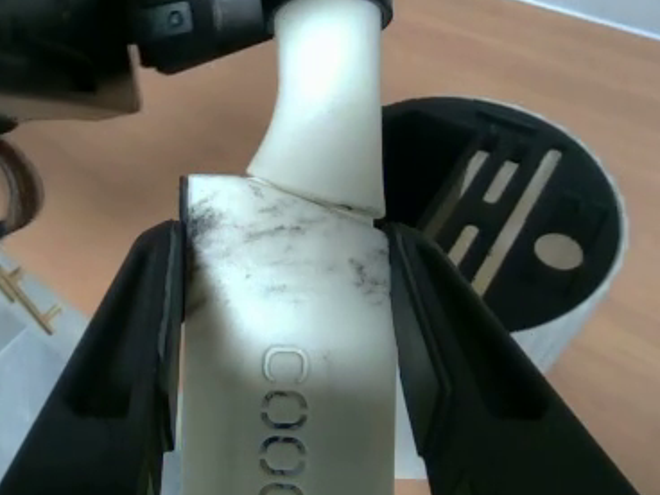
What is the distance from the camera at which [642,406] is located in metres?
0.449

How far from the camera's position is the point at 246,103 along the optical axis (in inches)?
26.43

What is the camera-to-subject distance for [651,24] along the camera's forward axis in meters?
0.654

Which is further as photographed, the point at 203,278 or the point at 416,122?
the point at 416,122

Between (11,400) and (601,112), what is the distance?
1.284m

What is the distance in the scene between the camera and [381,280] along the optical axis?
135 mm

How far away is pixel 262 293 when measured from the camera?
0.131 meters

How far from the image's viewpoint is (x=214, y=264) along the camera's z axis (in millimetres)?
132

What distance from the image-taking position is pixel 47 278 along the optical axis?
510 millimetres

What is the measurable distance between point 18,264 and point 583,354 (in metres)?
0.491

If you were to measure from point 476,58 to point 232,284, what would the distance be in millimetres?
627

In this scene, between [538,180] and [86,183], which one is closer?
[538,180]

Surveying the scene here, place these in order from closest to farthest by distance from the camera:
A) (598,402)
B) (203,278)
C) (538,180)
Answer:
(203,278) < (538,180) < (598,402)

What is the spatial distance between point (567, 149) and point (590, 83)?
1.305ft

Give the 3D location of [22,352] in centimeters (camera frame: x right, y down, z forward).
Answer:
(-74.2, 25.5, 131.9)

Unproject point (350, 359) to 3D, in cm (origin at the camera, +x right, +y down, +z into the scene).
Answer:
(0.4, 2.4, 12.8)

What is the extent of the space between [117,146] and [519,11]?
1.596 ft

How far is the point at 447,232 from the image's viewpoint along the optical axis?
0.290 m

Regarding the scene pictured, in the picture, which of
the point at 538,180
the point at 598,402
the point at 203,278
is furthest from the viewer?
the point at 598,402

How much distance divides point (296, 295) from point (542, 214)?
0.194 metres

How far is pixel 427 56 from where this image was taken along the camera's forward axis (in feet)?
2.269

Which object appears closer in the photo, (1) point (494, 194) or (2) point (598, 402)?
(1) point (494, 194)

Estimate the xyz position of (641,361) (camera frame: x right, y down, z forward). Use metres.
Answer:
(0.228, 0.085, 0.472)
